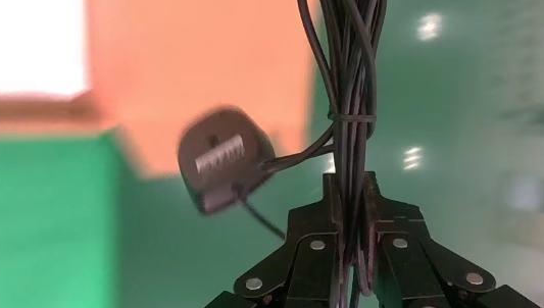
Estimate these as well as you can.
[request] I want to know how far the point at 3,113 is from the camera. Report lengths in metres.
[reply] 0.365 m.
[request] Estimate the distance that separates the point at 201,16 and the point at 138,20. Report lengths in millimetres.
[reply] 56 mm.
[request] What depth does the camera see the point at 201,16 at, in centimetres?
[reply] 42.9 cm.
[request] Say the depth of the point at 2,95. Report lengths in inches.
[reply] 14.5 in.
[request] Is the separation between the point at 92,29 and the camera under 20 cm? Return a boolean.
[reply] False
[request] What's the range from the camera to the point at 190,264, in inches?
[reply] 19.8 in.
